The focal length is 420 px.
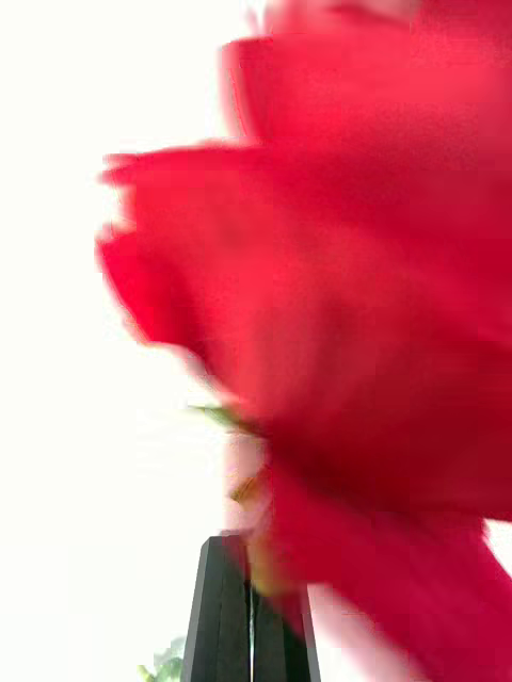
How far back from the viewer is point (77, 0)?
0.09 metres
